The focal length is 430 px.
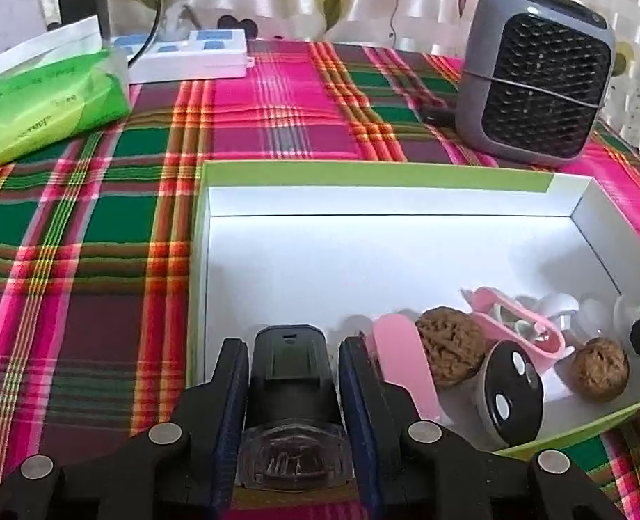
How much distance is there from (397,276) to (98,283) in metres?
0.141

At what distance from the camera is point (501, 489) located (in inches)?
2.65

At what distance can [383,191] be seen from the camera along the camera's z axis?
21.9 centimetres

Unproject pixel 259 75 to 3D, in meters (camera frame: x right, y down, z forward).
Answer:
(-0.053, -0.165, 0.357)

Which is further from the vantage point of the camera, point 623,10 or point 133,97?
point 623,10

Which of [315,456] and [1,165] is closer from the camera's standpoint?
[315,456]

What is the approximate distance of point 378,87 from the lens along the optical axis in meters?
0.370

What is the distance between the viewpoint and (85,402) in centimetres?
13.9

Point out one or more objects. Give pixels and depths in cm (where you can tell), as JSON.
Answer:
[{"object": "green tissue pack", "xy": [39, 110], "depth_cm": 22.8}, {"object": "grey fan heater", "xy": [533, 82], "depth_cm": 25.3}, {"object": "clear lens", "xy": [295, 461]}, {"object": "white power strip", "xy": [192, 61], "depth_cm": 32.7}, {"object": "pink clip", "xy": [515, 326], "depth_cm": 17.2}]

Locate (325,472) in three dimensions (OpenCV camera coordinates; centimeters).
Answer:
(0.2, 5.4, 10.0)

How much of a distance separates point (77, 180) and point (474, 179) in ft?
0.759

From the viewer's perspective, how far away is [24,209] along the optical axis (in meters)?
0.203

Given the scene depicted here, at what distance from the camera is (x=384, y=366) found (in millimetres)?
141

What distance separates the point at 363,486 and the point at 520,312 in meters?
0.129

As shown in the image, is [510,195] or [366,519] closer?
[366,519]

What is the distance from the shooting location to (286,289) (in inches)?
7.48

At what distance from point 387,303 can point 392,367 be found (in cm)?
5.4

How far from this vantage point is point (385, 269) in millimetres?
205
